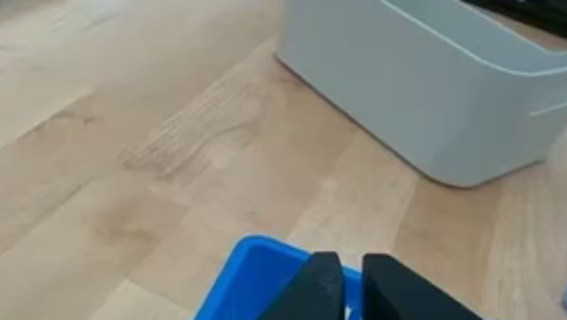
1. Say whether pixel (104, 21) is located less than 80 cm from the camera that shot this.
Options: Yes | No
Yes
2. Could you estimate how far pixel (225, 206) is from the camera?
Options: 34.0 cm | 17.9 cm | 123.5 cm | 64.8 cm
34.0 cm
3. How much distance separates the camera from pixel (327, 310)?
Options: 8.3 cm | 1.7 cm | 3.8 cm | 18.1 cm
8.3 cm
